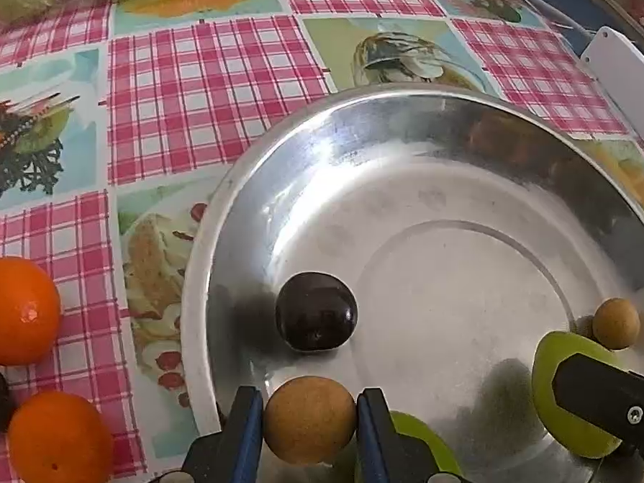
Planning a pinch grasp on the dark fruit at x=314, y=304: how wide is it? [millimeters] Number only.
28
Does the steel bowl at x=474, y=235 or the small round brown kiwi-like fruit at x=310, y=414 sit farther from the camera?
steel bowl
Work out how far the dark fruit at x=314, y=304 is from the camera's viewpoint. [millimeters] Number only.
149
